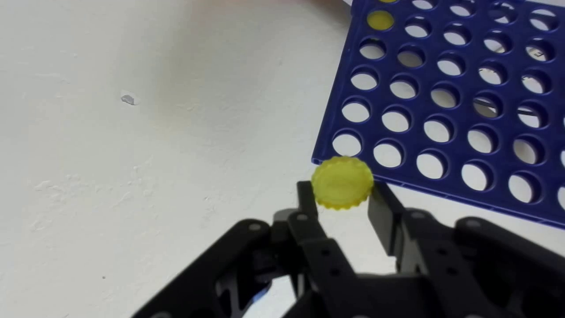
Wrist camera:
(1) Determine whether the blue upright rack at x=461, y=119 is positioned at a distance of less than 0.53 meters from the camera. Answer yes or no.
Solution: yes
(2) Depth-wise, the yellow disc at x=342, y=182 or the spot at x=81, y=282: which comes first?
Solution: the yellow disc at x=342, y=182
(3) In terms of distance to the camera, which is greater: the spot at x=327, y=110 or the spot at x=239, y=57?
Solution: the spot at x=239, y=57
